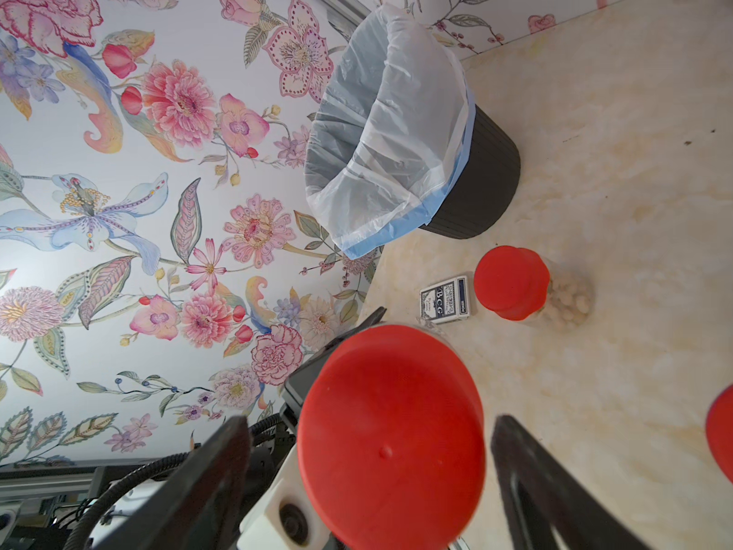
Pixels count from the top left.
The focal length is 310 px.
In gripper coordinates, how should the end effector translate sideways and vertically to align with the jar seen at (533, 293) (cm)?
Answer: Move the gripper 15.4 centimeters right and 6.6 centimeters down.
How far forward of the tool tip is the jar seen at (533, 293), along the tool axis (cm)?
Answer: About 18.8 centimeters along the axis.
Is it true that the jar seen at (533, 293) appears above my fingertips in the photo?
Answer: Yes.
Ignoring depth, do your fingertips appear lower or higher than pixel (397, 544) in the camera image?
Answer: The fingertips are higher in the camera image.
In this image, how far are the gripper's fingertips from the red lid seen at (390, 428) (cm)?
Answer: 0.7 centimeters, roughly.
